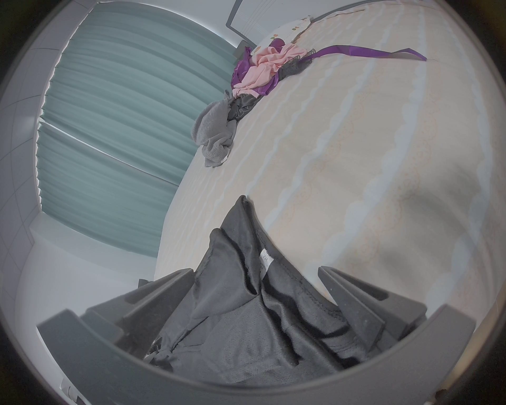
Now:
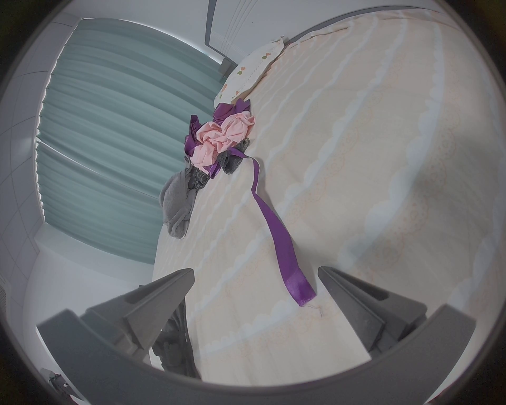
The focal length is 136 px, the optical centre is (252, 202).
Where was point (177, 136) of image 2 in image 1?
[190, 114]
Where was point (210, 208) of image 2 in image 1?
[278, 101]
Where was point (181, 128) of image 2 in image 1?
[195, 106]
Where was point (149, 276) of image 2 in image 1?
[151, 267]
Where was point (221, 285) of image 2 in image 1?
[350, 101]
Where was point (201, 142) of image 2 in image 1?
[256, 64]
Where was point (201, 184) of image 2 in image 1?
[246, 109]
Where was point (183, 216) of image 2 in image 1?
[224, 139]
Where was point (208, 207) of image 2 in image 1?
[275, 102]
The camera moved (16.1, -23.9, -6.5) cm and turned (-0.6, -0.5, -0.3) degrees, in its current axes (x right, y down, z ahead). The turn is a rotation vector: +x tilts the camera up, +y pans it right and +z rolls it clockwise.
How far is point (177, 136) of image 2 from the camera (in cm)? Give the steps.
Same point in image 1: (190, 114)
Lens distortion: too large to triangulate
Depth by eye ~ 126.2 cm
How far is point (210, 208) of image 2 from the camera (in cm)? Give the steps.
Same point in image 1: (278, 101)
Lens distortion: too large to triangulate
Depth by eye ~ 31.6 cm
